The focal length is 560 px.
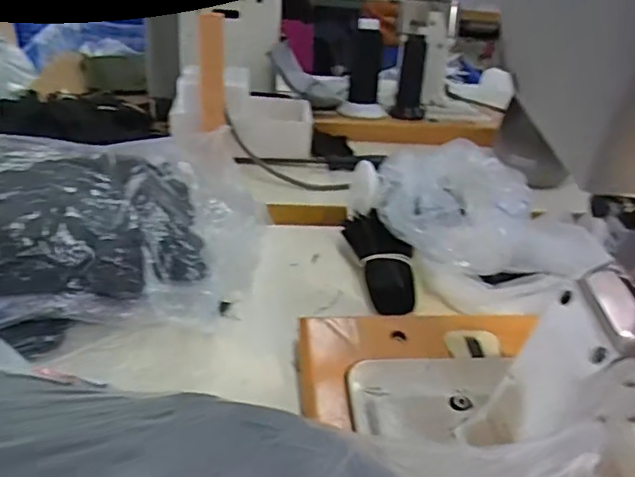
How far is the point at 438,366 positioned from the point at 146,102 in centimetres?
60.3

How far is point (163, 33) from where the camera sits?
796 millimetres

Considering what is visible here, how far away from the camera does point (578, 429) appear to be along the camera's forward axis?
290 millimetres

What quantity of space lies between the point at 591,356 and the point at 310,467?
15.5 centimetres

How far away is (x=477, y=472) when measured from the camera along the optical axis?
0.31 metres

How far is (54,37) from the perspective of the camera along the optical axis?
1718 mm

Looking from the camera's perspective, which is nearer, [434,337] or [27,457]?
[27,457]

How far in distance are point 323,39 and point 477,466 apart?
187.9 cm

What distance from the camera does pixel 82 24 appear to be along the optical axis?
174.8 cm

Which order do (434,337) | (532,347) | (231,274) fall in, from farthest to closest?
1. (231,274)
2. (434,337)
3. (532,347)

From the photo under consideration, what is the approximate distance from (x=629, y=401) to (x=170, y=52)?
0.73 metres

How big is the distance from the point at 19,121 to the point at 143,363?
40.5 centimetres

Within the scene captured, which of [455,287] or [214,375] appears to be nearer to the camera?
[214,375]

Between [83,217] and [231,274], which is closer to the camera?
[83,217]

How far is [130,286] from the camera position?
45.6 centimetres

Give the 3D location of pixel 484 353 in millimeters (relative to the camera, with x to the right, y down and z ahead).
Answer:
(136, 94, 455)

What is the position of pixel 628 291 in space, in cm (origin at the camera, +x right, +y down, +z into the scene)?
(15.0, 2.5, 27.0)

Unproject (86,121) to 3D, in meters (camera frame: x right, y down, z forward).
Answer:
(-0.279, -0.141, 0.678)

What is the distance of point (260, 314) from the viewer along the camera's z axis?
513 mm

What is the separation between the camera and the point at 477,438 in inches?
14.88

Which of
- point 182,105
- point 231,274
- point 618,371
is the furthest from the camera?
point 182,105

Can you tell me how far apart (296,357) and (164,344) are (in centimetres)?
10.9

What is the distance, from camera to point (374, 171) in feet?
2.02
